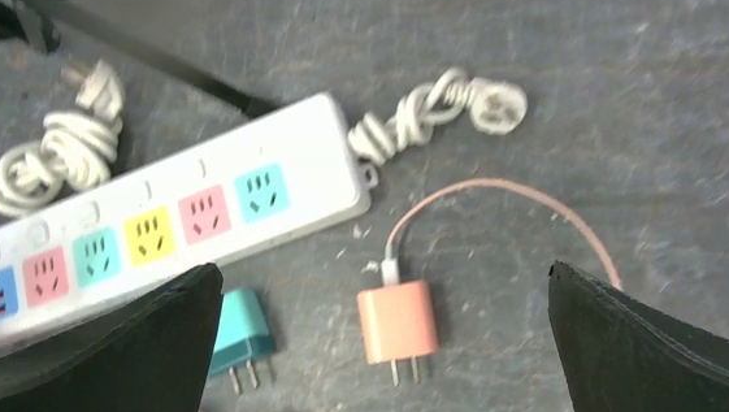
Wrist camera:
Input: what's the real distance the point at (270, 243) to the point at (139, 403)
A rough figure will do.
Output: 10 in.
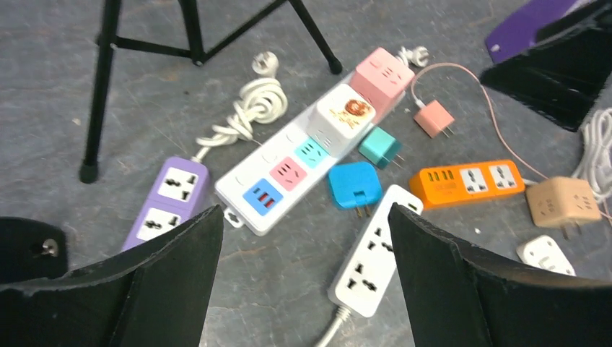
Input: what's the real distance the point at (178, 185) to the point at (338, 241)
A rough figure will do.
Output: 8 in.
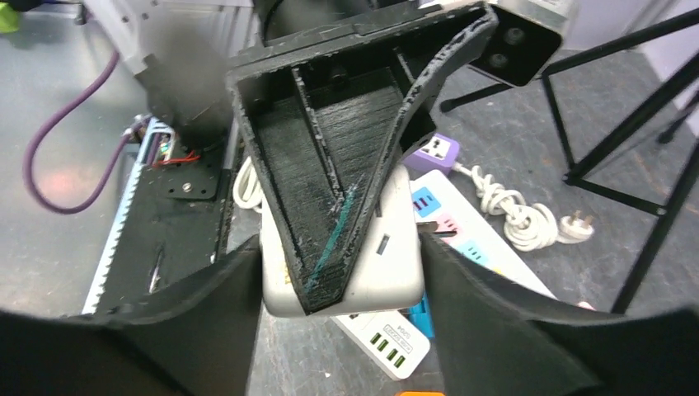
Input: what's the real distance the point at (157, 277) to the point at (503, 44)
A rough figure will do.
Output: 16 in.
